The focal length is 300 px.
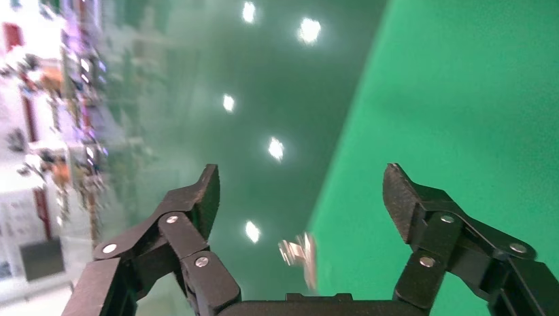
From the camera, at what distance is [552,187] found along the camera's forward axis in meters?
0.215

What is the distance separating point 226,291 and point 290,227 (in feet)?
1.249

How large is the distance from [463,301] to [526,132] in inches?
6.40

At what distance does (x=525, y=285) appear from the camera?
0.081 meters

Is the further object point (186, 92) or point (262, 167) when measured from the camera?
point (186, 92)

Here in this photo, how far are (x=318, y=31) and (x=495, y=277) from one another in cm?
33.3

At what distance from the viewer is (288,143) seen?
43.2 centimetres

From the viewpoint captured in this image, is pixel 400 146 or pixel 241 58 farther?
pixel 241 58

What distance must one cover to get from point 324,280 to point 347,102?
24.5 cm

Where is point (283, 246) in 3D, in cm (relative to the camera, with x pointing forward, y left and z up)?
(47.1, -0.6, -14.1)

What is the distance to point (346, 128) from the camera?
0.350 metres

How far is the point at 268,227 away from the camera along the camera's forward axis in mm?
495

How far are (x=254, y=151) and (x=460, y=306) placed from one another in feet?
1.129

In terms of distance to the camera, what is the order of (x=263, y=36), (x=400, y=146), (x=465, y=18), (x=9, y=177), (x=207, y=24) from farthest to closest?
1. (x=9, y=177)
2. (x=207, y=24)
3. (x=263, y=36)
4. (x=400, y=146)
5. (x=465, y=18)

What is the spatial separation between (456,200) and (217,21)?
482 mm

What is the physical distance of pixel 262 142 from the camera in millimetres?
479

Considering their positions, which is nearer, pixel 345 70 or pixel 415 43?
pixel 415 43

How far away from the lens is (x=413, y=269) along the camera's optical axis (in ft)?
0.279

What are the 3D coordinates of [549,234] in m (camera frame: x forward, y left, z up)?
(0.219, -0.205, -0.058)

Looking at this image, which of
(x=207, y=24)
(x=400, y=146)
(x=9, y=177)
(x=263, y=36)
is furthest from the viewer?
(x=9, y=177)

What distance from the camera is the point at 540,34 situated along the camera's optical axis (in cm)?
21.2

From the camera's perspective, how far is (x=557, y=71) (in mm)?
207

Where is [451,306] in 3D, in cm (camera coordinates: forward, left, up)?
(28.0, -16.7, -14.5)
